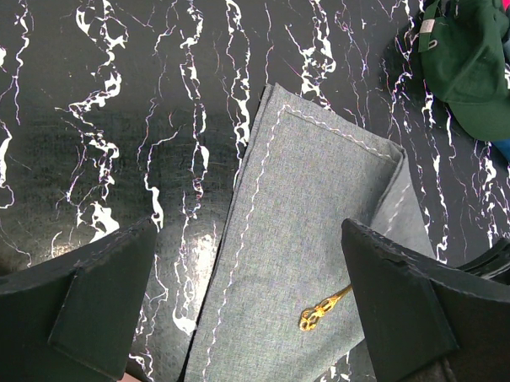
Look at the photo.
Prompt: Must the end effector translate rightward to align with the cloth located at <314, 170>?
(A) Yes
(B) No
Response: A

Prompt: gripper pushed 0.1 m where it points... still short of the cloth located at <314, 170>?
(A) Yes
(B) No
Response: A

